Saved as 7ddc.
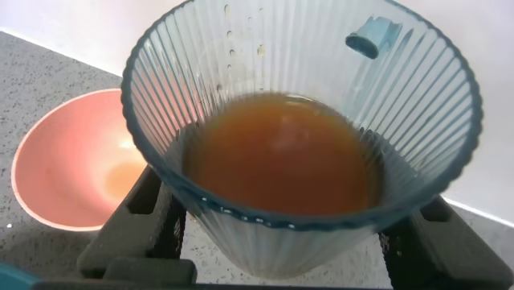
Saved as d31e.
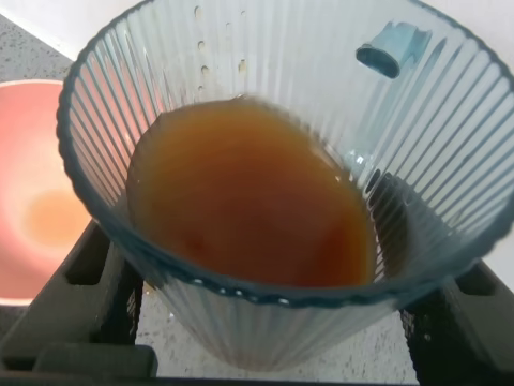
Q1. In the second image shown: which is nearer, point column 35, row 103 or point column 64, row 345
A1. Point column 64, row 345.

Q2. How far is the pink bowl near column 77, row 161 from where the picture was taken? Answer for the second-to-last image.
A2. Approx. 0.275 m.

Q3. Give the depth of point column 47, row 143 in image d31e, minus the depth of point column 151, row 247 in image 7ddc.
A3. 0.187 m.

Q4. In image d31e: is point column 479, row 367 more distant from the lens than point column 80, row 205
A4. No.

